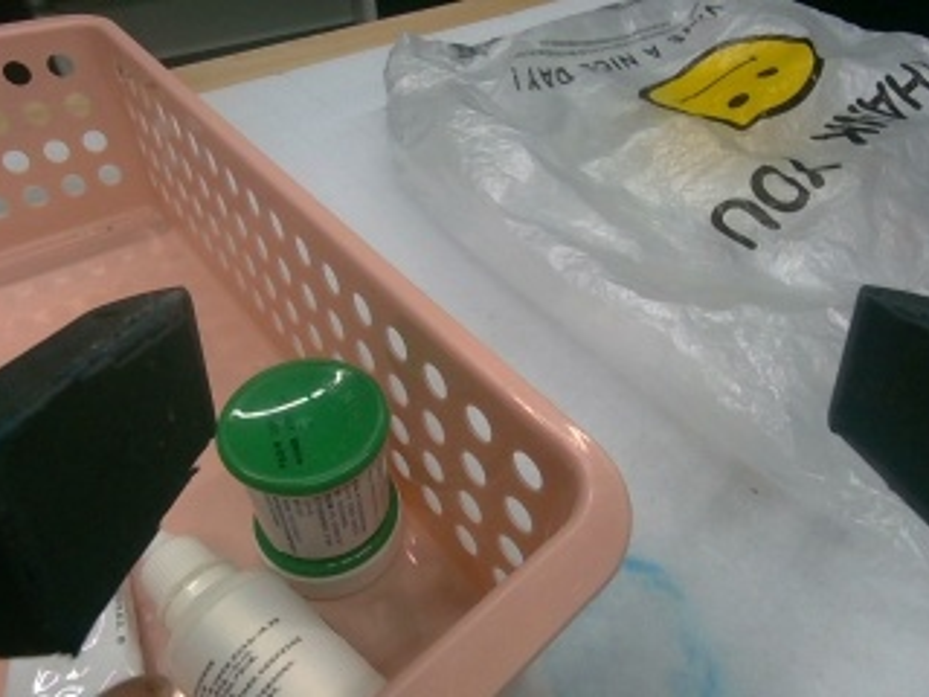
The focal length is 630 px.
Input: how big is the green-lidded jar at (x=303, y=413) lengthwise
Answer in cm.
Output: It measures roughly 6.3 cm.
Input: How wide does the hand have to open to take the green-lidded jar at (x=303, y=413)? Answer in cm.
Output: 3.2 cm, roughly.
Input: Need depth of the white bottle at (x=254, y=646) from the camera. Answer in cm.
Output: I'd estimate 13.4 cm.
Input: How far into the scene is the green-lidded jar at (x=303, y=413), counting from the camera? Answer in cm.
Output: Somewhere near 14.9 cm.
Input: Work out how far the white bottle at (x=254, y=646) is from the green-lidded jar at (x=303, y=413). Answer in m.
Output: It's about 0.051 m.
